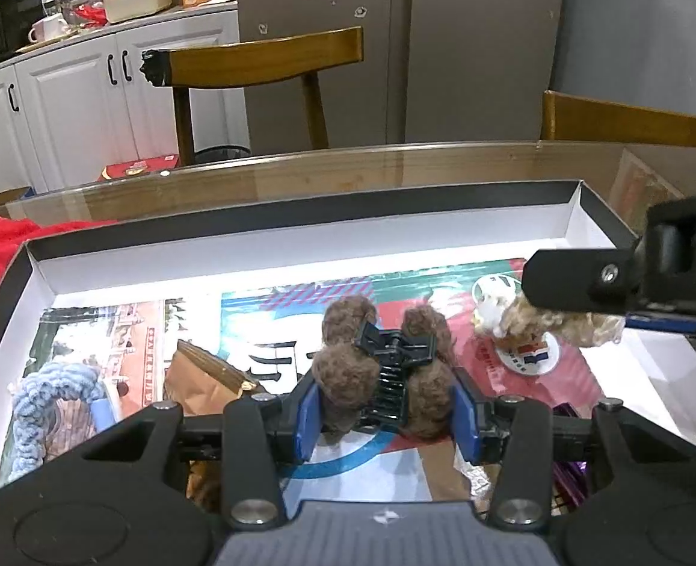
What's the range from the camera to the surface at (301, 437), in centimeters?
I'd estimate 10.8 cm.
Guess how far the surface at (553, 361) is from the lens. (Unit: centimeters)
Around 18.0 cm.
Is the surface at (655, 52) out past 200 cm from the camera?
No.
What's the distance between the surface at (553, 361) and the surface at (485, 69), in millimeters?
~1212 mm
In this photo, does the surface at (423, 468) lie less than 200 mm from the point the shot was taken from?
Yes.
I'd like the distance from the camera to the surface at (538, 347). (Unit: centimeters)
Estimated at 18.6 cm.
